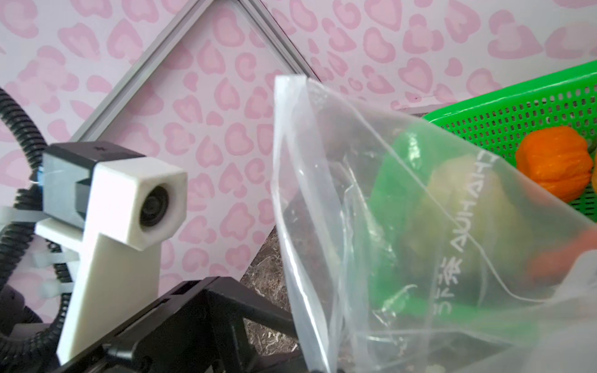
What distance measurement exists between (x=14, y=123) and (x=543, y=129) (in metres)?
0.419

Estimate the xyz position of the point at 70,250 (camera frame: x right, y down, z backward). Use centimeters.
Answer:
(-9.3, 2.5, -13.3)

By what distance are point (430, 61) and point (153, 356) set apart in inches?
22.81

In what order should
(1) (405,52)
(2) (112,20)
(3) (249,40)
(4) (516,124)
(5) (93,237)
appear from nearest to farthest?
(5) (93,237)
(4) (516,124)
(1) (405,52)
(2) (112,20)
(3) (249,40)

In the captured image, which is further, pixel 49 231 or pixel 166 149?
pixel 166 149

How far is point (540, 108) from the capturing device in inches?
13.32

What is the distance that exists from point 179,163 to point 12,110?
1.916 ft

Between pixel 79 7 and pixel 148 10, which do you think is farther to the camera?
pixel 148 10

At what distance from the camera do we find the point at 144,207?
0.129 meters

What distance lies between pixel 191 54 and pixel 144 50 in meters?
0.088

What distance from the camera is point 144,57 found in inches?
24.61

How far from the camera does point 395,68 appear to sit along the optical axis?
0.612 m

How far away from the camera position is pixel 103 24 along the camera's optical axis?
2.012 feet

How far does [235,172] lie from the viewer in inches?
29.98

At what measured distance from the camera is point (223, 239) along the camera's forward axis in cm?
76.2

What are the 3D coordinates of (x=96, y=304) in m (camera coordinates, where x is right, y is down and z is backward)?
(-0.083, 0.047, -0.132)

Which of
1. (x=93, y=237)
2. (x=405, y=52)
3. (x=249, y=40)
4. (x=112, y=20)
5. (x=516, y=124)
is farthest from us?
(x=249, y=40)

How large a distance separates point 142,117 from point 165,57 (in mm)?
122

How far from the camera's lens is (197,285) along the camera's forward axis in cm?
18.2

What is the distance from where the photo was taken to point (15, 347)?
142 mm

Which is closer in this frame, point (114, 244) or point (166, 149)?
point (114, 244)

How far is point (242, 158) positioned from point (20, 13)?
1.384ft

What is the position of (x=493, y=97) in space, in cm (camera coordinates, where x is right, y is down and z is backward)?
(23.9, -10.1, -36.4)
